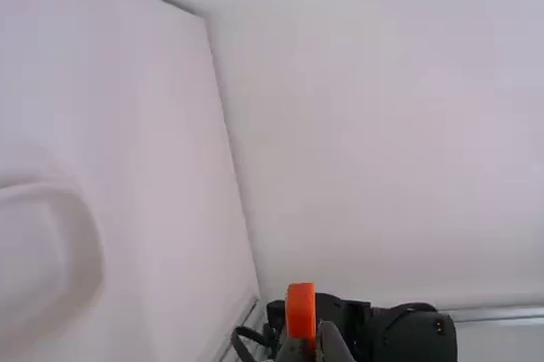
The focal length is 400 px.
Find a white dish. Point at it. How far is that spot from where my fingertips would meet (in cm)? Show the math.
Where the fingertips would meet: pixel (312, 346), depth ≈ 9.5 cm
White dish: pixel (37, 255), depth ≈ 41.0 cm
Ahead = object depth - fingertip depth = 41.0 - 9.5 = 31.5 cm
Right of the fingertips ≈ -28.2 cm
Down from the fingertips ≈ 2.2 cm
Total distance = √(ahead² + right² + down²) = √(31.5² + (-28.2)² + 2.2²) = 42.3 cm
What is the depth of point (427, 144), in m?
0.89
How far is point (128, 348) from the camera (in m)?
0.53
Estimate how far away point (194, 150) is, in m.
0.79
